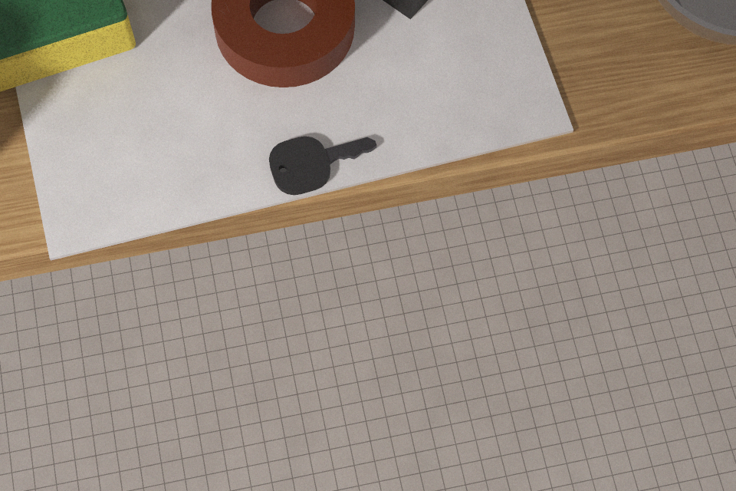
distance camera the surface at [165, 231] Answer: 58.5 centimetres
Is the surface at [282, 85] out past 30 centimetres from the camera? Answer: yes
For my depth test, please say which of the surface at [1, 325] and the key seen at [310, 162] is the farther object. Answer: the surface at [1, 325]
